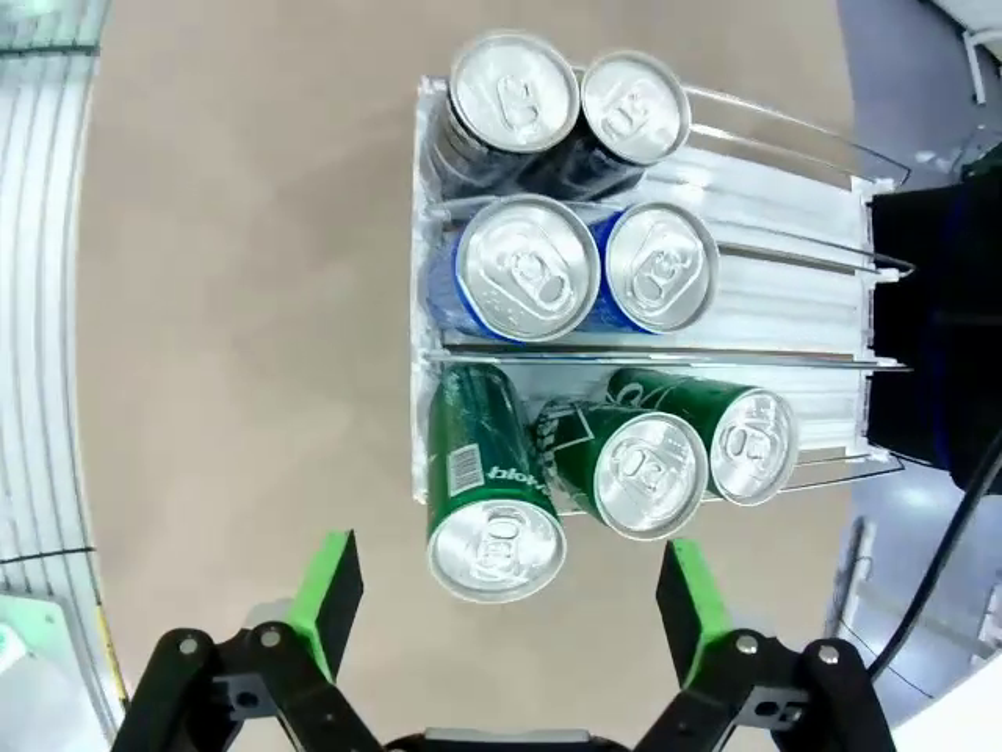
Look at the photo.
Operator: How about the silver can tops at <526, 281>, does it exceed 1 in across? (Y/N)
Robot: Y
